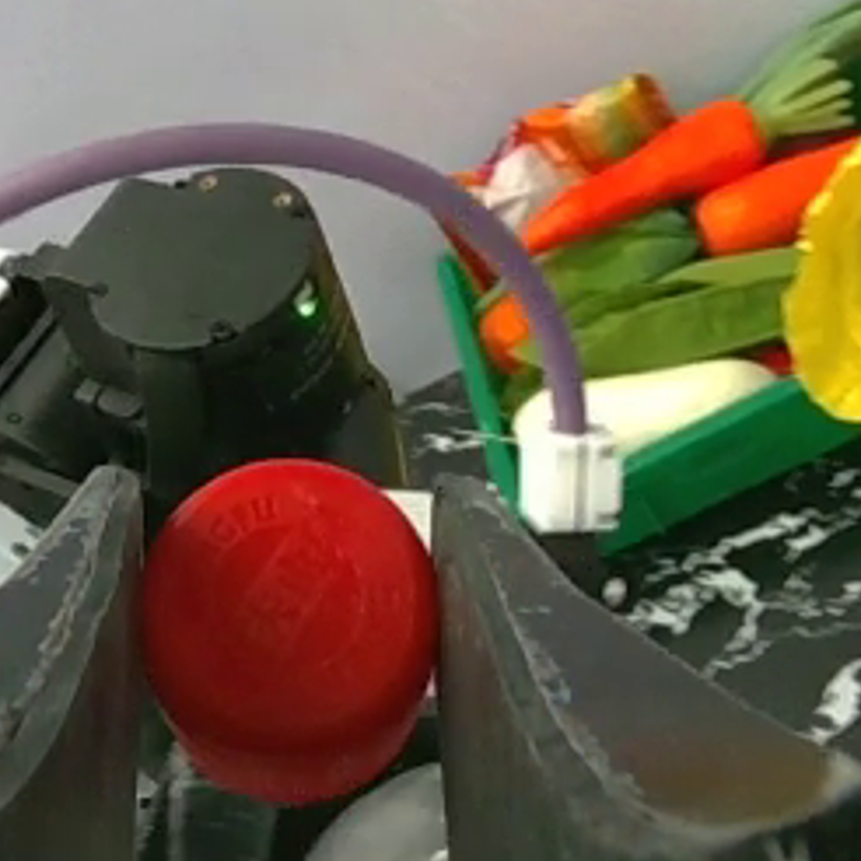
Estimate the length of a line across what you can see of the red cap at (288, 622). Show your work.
Physical span ≈ 3.1 cm
Edge pixels: (288, 460), (288, 799)
Span in pixels = 799 − 460 = 339 px
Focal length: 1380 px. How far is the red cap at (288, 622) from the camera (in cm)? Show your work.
Depth = focal length × physical span / span in pixels = 1380 × 3.1 / 339 = 12.6 cm
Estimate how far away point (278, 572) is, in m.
0.13
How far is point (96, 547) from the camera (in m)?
0.12
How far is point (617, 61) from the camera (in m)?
0.80
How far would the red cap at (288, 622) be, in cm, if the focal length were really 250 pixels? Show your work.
Depth = focal length × physical span / span in pixels = 250 × 3.1 / 339 = 2.3 cm
